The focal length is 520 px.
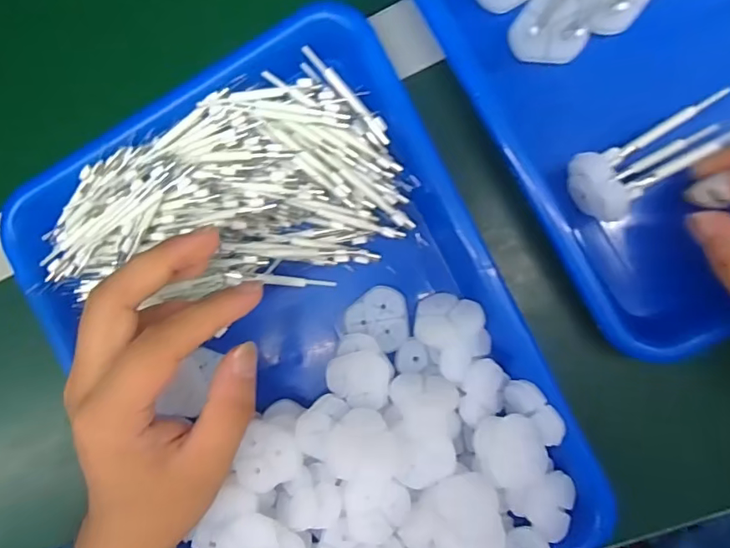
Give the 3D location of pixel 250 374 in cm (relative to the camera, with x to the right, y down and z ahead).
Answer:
(-5.2, 4.5, 22.2)

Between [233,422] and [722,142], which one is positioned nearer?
[233,422]

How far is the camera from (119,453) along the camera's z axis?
20.2cm

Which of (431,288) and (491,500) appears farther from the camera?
(431,288)

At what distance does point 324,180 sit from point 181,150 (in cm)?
8.4

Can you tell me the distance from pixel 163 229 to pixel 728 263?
280 millimetres

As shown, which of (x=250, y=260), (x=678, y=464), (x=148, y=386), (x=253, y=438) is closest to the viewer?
(x=148, y=386)

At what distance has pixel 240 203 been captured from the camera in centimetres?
29.3

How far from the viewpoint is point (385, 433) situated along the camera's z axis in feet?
0.916

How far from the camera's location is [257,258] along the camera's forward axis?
30.2 centimetres

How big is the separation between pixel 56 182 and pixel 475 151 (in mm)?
254

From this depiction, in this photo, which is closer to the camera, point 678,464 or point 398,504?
point 398,504

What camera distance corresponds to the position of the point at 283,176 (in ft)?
0.958

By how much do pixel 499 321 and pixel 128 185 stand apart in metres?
0.222

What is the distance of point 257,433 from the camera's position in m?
0.274

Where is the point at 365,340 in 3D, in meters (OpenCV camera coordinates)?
(-0.001, 0.038, 0.297)

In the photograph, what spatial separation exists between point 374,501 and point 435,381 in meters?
0.073

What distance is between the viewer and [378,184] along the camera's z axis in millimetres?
300

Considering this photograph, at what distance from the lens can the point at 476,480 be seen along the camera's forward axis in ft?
0.922

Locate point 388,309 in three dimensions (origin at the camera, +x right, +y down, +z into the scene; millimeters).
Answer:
(12, 22, 304)

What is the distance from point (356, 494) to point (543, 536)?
0.101m

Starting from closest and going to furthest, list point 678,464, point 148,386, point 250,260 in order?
point 148,386 → point 250,260 → point 678,464

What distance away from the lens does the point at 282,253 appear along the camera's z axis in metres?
0.302
